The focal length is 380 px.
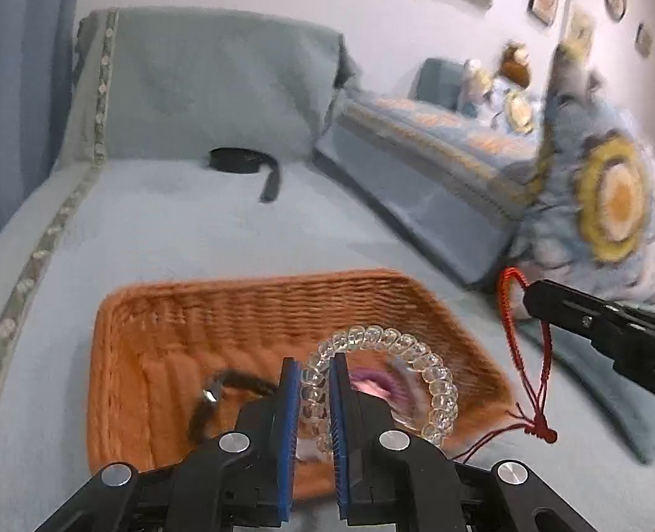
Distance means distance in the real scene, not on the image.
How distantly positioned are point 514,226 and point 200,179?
63.4cm

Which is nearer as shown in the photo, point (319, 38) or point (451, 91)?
point (319, 38)

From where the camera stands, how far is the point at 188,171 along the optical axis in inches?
33.04

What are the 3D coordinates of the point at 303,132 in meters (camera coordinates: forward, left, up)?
(1.062, 0.069, 0.392)

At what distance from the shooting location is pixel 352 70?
3.701ft

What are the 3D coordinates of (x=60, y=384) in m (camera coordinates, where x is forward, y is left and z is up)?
(0.247, 0.221, -0.098)

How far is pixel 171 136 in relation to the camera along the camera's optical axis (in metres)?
0.922

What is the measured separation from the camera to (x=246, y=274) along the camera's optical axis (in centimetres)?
45.8

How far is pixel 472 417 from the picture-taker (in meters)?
0.229

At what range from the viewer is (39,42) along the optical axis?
0.610m

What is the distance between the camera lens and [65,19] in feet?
2.355

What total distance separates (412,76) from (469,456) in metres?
1.396

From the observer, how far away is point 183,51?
2.850 feet

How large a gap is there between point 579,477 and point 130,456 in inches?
14.54

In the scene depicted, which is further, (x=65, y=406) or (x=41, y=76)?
(x=41, y=76)

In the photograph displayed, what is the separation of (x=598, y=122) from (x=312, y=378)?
0.483 metres

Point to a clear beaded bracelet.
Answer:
[398,360]

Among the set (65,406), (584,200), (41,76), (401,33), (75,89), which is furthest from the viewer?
(401,33)
